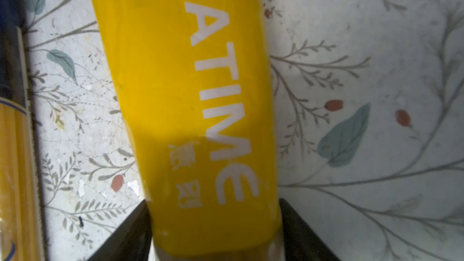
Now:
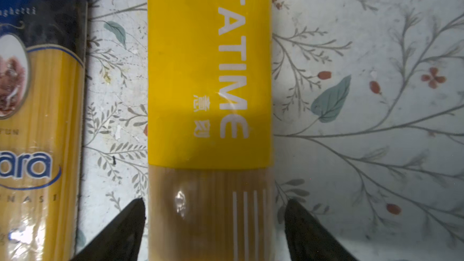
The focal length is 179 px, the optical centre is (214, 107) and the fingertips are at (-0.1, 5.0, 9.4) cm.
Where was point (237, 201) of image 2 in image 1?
out of view
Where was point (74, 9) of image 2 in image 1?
out of view
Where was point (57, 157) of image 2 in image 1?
[7, 232]
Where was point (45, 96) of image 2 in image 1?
out of view
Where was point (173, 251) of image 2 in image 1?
out of view
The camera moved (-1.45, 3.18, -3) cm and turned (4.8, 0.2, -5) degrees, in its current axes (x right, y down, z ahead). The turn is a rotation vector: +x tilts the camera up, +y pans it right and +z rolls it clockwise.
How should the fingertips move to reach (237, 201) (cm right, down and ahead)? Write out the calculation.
Match in image 1: out of view, so can't triangulate
Depth by eye ≈ 9.3 cm
Right of the camera ≈ 1.2 cm
Down from the camera ≈ 4.6 cm
Offset = (right, down, depth) - fingertips = (1.2, 4.6, 9.3) - (-0.1, 5.0, 9.4) = (1.3, -0.4, -0.1) cm
Is that point where the fingertips would close? yes
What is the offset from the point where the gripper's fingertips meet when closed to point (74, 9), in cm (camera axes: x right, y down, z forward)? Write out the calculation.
Match in image 1: out of view, so can't triangulate
Depth by eye ≈ 13.3 cm
Right of the camera ≈ -10.4 cm
Down from the camera ≈ -6.8 cm
Offset = (right, down, depth) - fingertips = (-10.4, -6.8, 13.3) - (-0.1, 5.0, 9.4) = (-10.3, -11.8, 3.9) cm
Is that point where the fingertips would close? no
